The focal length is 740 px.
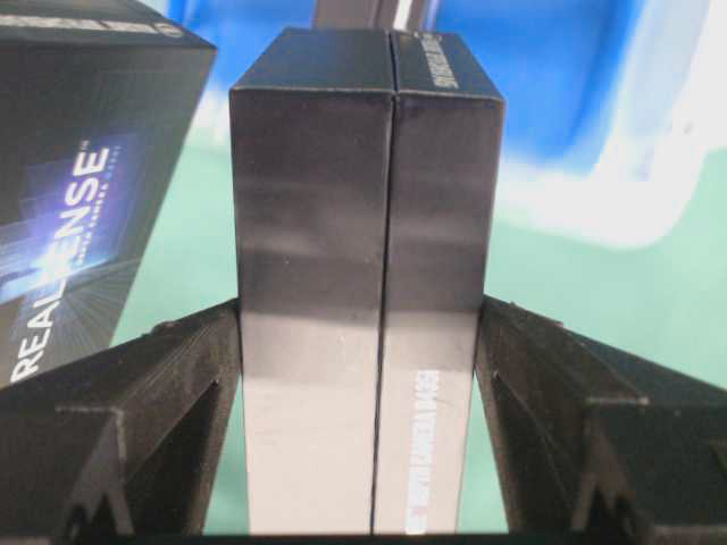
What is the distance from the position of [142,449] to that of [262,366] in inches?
2.02

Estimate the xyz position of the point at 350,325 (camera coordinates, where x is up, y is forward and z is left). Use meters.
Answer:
(-0.008, 0.145, 0.002)

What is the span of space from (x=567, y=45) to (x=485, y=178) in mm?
337

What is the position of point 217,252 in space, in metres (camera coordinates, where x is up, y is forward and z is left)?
(0.021, 0.523, 0.100)

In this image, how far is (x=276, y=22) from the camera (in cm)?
45.6

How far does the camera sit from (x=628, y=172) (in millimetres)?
441

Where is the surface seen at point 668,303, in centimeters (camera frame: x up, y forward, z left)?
(-1.3, 46.9, -19.7)

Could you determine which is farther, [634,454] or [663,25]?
[663,25]

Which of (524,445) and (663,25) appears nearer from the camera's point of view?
(524,445)

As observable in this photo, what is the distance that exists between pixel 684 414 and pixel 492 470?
0.443m

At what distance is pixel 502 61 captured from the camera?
1.450 ft

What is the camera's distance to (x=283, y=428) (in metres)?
0.156

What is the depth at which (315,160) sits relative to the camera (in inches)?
5.23

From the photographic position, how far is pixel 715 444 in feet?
0.265

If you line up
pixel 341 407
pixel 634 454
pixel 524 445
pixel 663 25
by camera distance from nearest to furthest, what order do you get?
pixel 634 454
pixel 524 445
pixel 341 407
pixel 663 25

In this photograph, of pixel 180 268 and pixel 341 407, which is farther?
pixel 180 268

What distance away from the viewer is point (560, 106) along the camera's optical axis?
1.446 feet

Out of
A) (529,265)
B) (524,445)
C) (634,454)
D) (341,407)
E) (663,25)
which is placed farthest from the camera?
(529,265)

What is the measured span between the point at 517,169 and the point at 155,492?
375 millimetres

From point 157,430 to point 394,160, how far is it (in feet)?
0.205

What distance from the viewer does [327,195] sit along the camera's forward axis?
13.6cm

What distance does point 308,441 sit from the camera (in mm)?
157

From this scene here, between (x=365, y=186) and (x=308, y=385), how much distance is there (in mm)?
43
